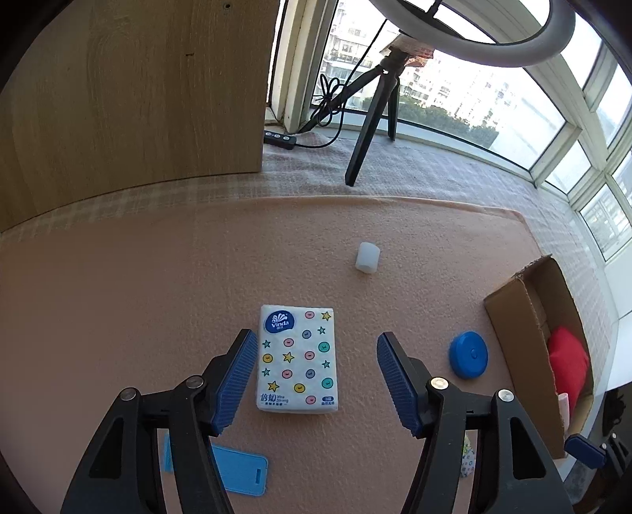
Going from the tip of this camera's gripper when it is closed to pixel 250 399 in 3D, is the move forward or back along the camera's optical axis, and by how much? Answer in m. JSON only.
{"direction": "forward", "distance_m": 0.027}

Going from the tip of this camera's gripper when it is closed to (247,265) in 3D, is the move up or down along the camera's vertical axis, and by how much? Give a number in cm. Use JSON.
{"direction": "up", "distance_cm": 3.9}

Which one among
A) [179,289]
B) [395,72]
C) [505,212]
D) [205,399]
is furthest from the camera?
[505,212]

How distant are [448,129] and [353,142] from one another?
0.30 m

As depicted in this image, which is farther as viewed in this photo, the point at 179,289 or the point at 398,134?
the point at 398,134

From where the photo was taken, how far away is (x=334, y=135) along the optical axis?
36.1 cm

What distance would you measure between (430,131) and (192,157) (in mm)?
481

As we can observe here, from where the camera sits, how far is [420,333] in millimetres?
213

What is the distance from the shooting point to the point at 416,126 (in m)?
0.43

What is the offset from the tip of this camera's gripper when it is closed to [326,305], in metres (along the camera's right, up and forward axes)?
(0.008, 0.004, 0.078)

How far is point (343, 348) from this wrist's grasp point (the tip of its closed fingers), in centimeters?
7.2

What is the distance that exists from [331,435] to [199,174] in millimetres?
303

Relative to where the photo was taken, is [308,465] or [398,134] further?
[398,134]

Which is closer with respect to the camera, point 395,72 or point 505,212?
point 395,72

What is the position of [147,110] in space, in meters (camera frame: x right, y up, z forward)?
(-0.181, 0.170, 0.168)

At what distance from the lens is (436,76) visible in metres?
0.33

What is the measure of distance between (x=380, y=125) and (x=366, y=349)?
0.40 metres

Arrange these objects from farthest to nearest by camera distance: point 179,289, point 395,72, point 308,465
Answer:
point 395,72, point 179,289, point 308,465

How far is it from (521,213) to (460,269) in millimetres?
374

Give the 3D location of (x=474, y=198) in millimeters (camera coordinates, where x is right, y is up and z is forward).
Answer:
(294, 133, 372)

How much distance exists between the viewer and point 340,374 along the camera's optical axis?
0.18m

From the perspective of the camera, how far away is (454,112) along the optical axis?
1.328 ft

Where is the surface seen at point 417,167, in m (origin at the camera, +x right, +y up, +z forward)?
(0.173, 0.178, 0.370)

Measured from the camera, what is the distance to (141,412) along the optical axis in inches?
2.11

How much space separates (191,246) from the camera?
20.9 centimetres

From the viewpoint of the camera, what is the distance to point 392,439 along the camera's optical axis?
15.8cm

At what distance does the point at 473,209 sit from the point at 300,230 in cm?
30.4
